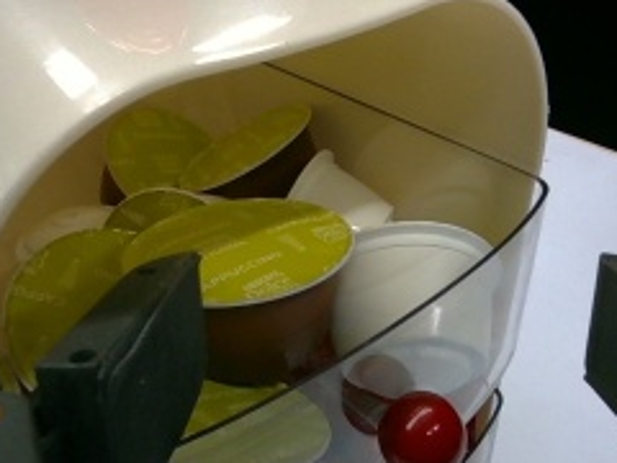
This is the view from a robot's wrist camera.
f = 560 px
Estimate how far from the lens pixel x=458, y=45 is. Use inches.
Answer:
4.9 inches
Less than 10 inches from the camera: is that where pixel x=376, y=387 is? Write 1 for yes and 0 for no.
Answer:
1
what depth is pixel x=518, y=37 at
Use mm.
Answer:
110 millimetres
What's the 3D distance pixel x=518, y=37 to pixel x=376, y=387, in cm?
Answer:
7.7 centimetres
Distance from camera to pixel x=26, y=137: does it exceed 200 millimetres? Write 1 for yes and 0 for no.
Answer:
0
